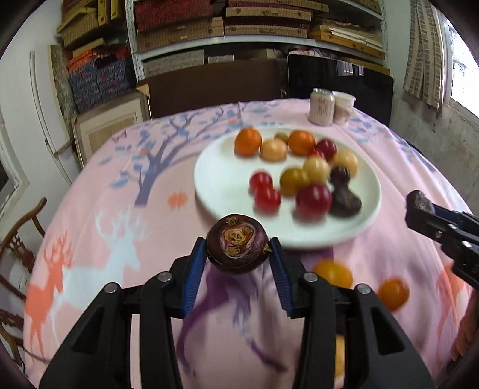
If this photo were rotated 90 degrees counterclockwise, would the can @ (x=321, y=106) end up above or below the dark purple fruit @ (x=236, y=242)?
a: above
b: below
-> a
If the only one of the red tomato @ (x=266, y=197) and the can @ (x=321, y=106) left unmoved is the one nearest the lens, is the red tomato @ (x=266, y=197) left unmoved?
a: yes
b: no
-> a
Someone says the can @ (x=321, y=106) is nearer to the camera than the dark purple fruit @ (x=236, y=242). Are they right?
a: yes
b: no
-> b
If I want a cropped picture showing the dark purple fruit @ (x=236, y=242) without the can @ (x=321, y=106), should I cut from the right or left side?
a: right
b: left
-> a
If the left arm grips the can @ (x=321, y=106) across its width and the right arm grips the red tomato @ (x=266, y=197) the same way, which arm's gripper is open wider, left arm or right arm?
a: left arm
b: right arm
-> a
